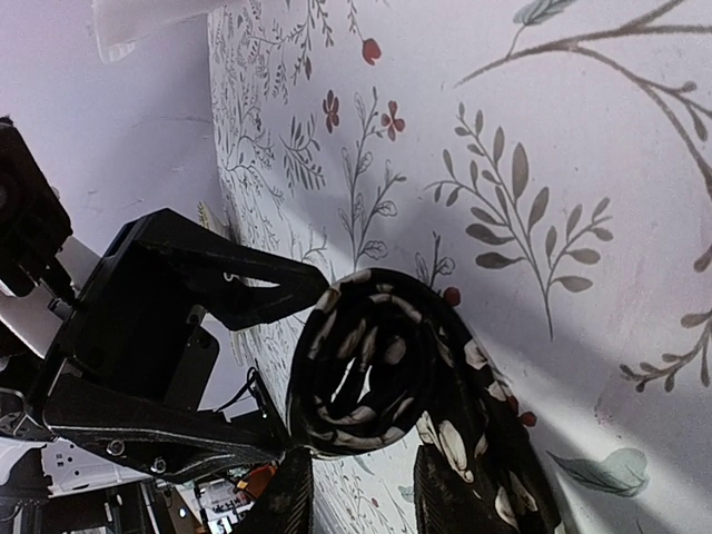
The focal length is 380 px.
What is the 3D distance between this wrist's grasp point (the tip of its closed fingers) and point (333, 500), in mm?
299

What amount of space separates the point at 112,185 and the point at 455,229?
0.57 metres

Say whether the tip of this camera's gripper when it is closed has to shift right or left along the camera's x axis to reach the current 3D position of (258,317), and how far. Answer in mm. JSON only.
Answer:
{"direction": "left", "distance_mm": 44}

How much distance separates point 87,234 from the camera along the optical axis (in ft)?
1.62

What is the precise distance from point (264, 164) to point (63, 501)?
3.313 feet

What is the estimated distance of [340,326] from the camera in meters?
0.11

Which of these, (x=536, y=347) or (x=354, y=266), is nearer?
(x=536, y=347)

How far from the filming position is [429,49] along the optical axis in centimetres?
8.7

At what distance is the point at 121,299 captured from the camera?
129 mm

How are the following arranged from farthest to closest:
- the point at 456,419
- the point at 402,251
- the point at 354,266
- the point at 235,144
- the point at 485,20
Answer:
the point at 235,144 → the point at 354,266 → the point at 402,251 → the point at 456,419 → the point at 485,20

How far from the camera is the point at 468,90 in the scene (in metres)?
0.08

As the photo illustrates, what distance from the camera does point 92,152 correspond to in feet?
1.49

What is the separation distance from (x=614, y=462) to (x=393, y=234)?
0.09 m

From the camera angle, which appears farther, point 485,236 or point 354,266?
point 354,266

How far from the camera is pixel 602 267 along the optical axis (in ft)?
0.20

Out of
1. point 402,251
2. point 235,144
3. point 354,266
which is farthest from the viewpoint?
point 235,144

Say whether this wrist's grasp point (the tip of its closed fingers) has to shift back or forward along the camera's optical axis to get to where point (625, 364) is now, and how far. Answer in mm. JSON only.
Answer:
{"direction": "back", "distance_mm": 35}

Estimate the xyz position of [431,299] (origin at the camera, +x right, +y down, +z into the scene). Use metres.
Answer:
(0.021, 0.010, 0.108)

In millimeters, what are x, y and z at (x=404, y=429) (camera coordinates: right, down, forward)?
(13, 47, 101)

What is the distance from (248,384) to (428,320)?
549mm

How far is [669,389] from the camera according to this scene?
1.96 inches

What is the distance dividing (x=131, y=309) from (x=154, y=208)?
1.550ft

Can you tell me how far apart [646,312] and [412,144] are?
0.249 feet

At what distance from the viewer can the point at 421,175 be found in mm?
105

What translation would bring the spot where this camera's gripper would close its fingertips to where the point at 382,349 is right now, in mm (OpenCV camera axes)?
(6, -26, 21)

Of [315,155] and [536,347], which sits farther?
[315,155]

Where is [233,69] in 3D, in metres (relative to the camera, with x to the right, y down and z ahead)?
(-0.114, -0.179, 0.305)
